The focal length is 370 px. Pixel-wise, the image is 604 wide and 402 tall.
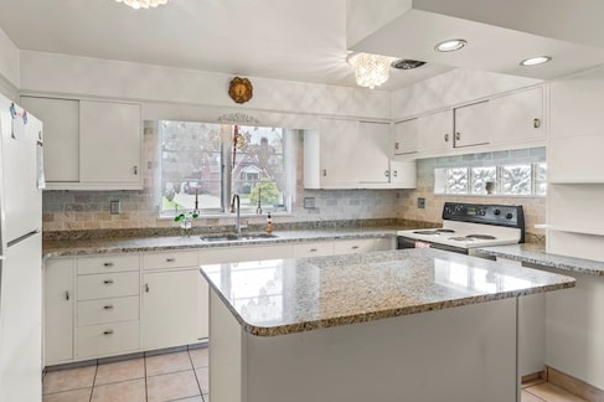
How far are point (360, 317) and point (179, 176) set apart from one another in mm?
2682

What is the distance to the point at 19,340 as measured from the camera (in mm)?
1300

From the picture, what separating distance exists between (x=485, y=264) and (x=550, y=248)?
97cm

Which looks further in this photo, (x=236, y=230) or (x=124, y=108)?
(x=236, y=230)

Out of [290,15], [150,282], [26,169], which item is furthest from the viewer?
[150,282]

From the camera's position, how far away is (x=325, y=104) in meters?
3.78

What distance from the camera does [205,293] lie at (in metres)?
3.02

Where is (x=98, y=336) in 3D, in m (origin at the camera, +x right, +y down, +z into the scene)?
(-1.55, 1.03, 2.70)

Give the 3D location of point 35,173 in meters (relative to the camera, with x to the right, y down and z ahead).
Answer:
(-1.13, -0.12, 1.46)

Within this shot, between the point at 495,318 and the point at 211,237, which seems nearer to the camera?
the point at 495,318

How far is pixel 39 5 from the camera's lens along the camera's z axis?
1966 millimetres

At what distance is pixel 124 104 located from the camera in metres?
2.98

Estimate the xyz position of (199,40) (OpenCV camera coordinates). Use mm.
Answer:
(-732, -1134, 2530)

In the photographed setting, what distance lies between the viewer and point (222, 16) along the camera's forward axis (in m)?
2.19

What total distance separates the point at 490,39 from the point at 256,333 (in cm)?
177

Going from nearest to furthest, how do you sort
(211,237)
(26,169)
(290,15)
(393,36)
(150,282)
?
(26,169), (393,36), (290,15), (150,282), (211,237)

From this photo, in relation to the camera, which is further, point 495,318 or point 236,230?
point 236,230

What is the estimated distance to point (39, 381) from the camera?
160 cm

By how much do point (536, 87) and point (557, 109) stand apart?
27 cm

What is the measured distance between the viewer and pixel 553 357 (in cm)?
273

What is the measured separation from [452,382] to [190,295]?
6.49 feet

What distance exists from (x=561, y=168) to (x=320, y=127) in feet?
6.54

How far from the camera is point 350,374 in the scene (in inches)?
62.1
